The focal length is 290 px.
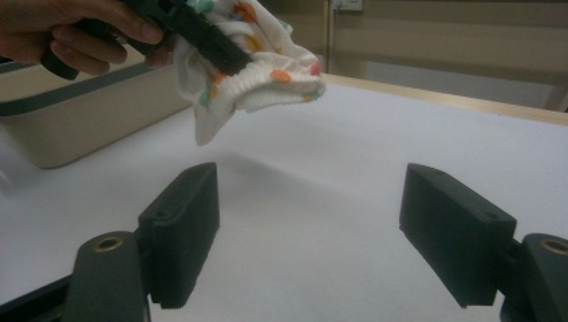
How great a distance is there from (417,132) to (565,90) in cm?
152.8

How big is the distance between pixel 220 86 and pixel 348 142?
187 millimetres

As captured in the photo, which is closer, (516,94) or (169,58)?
(169,58)

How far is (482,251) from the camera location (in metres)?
0.062

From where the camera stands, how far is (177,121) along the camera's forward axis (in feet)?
1.409

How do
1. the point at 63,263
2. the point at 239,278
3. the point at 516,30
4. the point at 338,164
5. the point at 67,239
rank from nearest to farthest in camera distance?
the point at 239,278, the point at 63,263, the point at 67,239, the point at 338,164, the point at 516,30

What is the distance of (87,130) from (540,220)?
0.470 meters

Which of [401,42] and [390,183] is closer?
[390,183]

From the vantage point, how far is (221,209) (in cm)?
26.9

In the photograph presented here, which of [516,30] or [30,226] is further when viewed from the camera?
[516,30]

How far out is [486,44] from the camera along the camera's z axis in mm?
1439

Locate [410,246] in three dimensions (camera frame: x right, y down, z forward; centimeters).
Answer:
(9.8, 6.6, 22.3)

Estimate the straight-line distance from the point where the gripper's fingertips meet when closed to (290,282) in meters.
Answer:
0.121

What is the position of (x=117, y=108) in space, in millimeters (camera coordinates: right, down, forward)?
(-213, -67, 371)

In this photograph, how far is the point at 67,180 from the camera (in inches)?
12.74

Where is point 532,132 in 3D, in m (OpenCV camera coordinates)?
(0.303, -0.035, 0.352)

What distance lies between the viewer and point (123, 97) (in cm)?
37.4

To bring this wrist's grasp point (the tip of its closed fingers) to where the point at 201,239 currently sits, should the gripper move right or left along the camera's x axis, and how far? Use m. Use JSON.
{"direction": "left", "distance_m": 0.032}

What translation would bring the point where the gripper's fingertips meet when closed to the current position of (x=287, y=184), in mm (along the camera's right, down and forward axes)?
(-5, 17, 183)

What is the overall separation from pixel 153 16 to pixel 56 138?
0.223m

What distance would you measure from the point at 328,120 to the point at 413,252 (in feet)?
0.758

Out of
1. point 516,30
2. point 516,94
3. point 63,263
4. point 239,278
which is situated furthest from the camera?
point 516,94

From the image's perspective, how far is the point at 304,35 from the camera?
1900 mm

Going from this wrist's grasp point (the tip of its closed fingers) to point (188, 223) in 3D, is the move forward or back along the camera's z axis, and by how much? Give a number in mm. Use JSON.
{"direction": "back", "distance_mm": 38}

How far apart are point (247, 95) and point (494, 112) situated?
0.411 metres

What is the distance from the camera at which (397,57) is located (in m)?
1.698

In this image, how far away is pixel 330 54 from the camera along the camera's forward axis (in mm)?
1874
